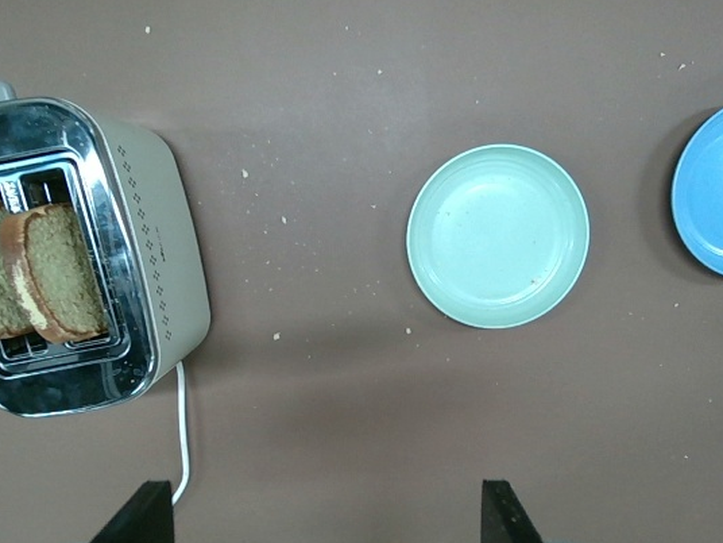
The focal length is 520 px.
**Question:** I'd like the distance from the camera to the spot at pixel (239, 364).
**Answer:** 60.1 cm from the camera.

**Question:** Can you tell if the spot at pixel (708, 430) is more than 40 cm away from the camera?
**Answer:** yes

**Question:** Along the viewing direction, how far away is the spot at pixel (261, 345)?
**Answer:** Estimated at 59.9 cm.

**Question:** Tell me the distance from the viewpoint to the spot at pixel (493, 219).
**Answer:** Its depth is about 57.5 cm.

